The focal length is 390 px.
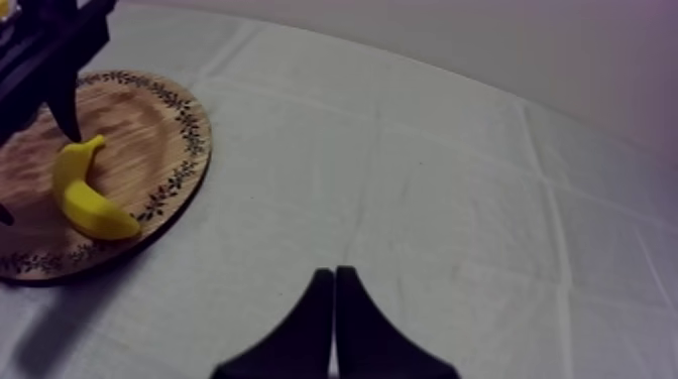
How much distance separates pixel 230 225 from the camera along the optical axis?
1.036 ft

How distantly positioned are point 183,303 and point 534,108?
0.58 m

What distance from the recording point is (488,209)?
399 mm

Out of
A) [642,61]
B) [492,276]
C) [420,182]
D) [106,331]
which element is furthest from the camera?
[642,61]

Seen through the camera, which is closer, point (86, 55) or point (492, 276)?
point (86, 55)

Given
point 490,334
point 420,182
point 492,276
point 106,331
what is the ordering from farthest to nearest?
point 420,182, point 492,276, point 490,334, point 106,331

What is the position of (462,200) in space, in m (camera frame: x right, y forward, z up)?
(0.117, 0.400, -0.009)

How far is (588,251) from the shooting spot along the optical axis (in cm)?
38.8

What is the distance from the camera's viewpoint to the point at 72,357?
0.20 meters

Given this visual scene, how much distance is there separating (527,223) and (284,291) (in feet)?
0.89

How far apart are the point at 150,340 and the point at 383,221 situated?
0.22m

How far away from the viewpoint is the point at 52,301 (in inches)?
8.80

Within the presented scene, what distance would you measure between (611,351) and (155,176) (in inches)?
18.36

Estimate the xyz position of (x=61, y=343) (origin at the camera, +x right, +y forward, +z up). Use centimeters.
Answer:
(-20.3, 20.5, -10.7)

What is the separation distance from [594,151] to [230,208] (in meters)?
0.55

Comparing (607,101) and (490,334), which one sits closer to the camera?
(490,334)

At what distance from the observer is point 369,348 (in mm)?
71

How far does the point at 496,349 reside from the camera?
0.28 m

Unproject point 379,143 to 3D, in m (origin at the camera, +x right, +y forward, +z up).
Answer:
(0.033, 0.432, 0.052)

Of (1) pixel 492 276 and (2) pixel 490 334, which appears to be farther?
(1) pixel 492 276

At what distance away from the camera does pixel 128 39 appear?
49.1 cm

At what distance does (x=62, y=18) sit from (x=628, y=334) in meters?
0.57

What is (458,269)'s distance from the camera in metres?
0.34
